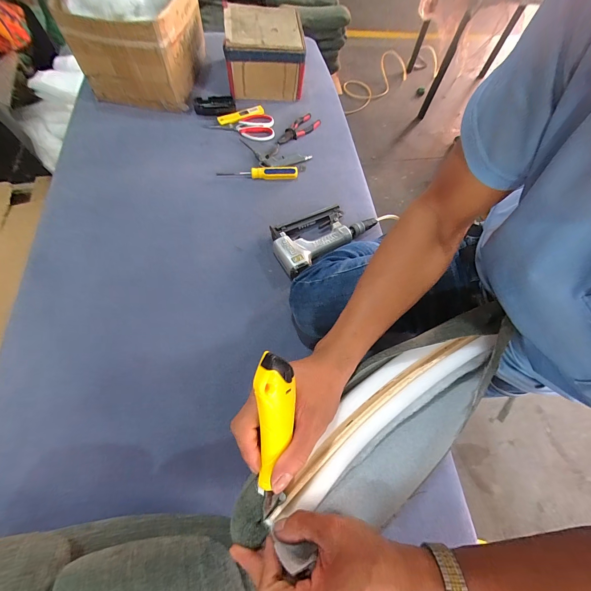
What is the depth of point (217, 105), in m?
0.773
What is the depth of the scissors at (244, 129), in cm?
76.8
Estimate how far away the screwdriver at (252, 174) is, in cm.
70.2
